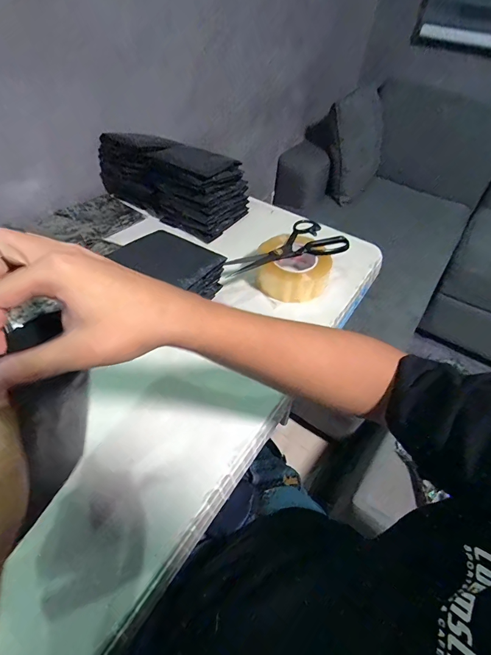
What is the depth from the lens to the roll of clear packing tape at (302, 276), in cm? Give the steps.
Edge pixels: (257, 269), (331, 269)
True size across the line of sight ≈ 13.3 cm
Size in pixels = 331 - 257 = 74 px
Focal length ≈ 360 px
Depth = focal length · true size / size in pixels = 360 · 13.3 / 74 = 64.7 cm
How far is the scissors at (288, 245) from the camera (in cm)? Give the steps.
Edge pixels: (223, 264), (345, 237)
True size across the line of sight ≈ 22.5 cm
Size in pixels = √((345 - 223)² + (264 - 237)²) = 125 px
Depth = focal length · true size / size in pixels = 360 · 22.5 / 125 = 64.8 cm
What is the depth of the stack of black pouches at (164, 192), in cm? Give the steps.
Edge pixels: (98, 162), (248, 208)
True size across the line of sight ≈ 33.4 cm
Size in pixels = √((248 - 98)² + (208 - 162)²) = 157 px
Depth = focal length · true size / size in pixels = 360 · 33.4 / 157 = 76.6 cm
